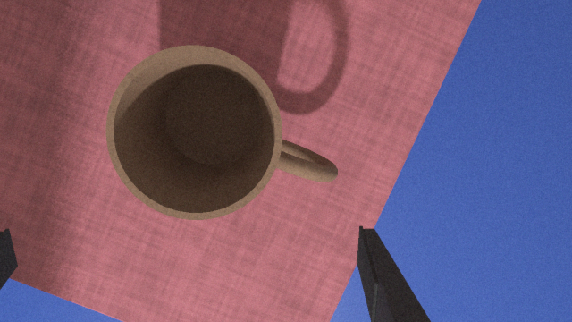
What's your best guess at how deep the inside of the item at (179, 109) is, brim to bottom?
4 in
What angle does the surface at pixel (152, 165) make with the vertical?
5 degrees
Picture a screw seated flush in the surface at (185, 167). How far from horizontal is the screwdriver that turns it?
5 degrees
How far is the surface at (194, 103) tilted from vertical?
90 degrees
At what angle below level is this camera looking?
80 degrees
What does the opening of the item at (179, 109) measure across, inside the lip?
3 in
